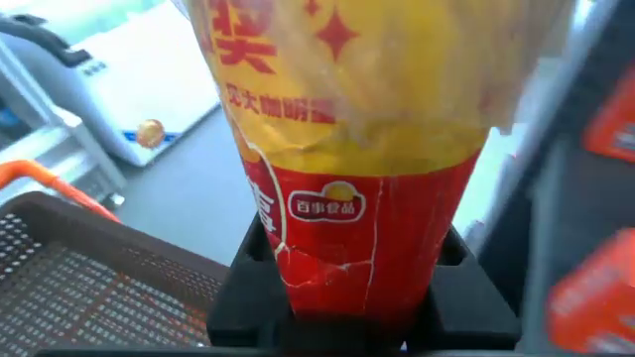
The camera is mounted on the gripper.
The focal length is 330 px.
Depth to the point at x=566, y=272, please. Its depth is about 11.7 in.
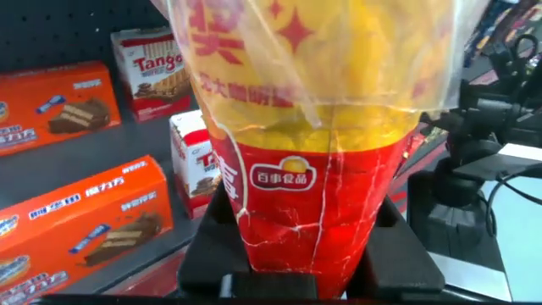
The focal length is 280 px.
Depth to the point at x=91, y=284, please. Its depth is about 11.0 in.
